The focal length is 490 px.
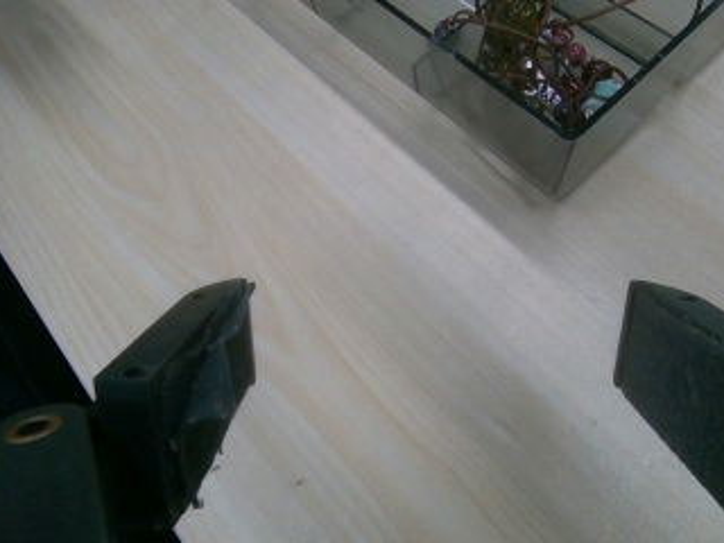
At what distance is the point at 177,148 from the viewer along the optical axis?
0.202 m

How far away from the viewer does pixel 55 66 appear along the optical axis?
231 mm

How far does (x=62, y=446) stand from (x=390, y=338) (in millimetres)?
109

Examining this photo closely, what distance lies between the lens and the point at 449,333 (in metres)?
0.156

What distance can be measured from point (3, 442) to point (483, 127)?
0.145 meters

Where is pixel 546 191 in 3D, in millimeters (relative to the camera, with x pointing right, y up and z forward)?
(61, 27, 160)

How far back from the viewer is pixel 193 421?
0.072 meters

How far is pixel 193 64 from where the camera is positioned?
0.215 m

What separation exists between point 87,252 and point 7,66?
115 millimetres

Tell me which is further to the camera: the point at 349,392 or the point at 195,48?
the point at 195,48

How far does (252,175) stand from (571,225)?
0.117 meters

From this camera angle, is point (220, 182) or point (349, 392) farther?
point (220, 182)

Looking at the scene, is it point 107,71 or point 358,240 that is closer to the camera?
point 358,240

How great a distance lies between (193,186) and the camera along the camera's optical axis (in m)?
0.194

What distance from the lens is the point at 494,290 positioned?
0.517ft

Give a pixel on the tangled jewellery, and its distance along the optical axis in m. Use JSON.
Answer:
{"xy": [541, 53], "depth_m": 0.167}

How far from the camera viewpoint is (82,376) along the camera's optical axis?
0.577ft

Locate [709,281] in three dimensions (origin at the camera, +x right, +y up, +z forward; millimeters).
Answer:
(107, -3, 145)
